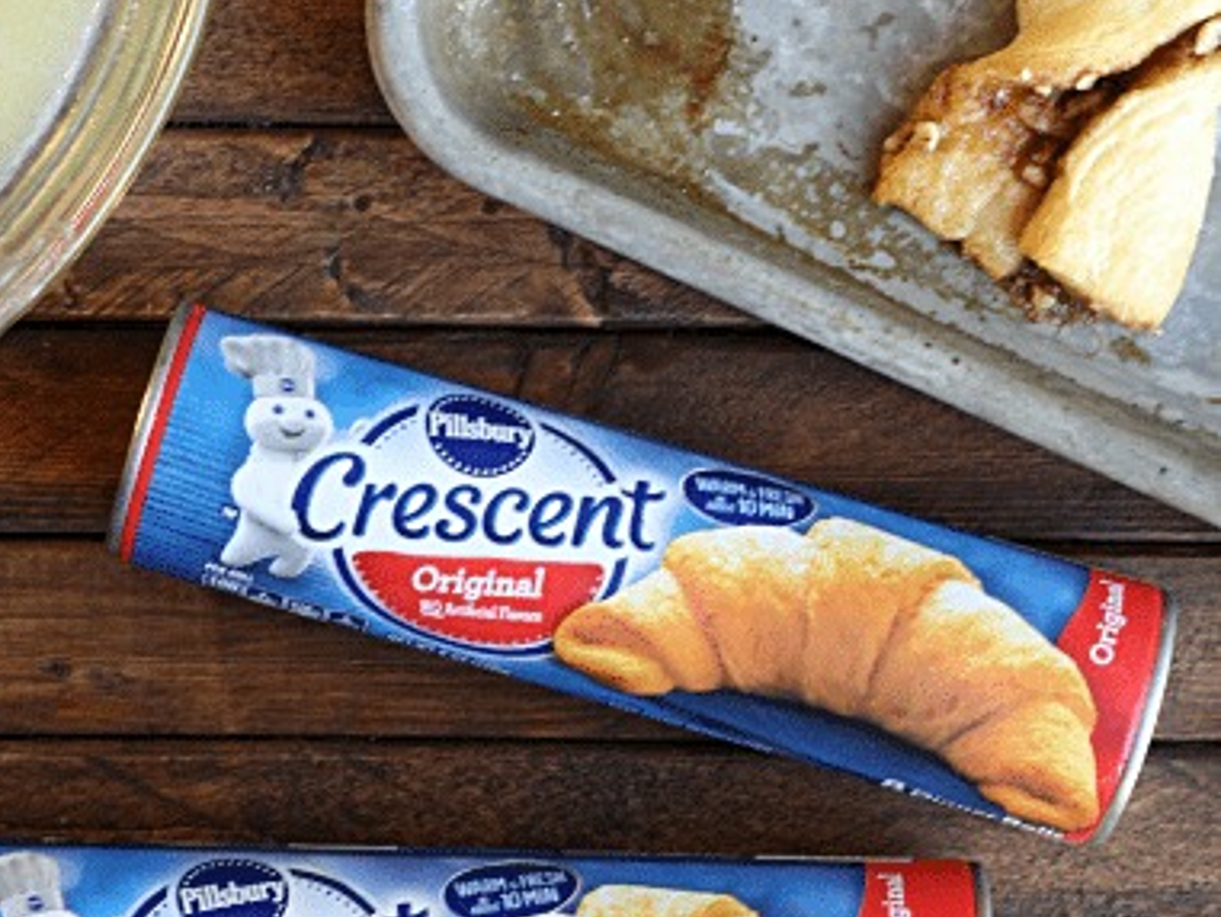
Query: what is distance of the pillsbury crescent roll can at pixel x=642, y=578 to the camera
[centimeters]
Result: 59.5
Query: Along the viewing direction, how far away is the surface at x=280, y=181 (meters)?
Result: 0.635
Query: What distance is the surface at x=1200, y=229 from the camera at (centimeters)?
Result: 62.1
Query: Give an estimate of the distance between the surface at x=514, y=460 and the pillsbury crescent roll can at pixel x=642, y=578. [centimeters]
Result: 3.3
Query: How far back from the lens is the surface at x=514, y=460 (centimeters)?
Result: 59.8
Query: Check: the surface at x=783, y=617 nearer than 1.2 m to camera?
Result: yes
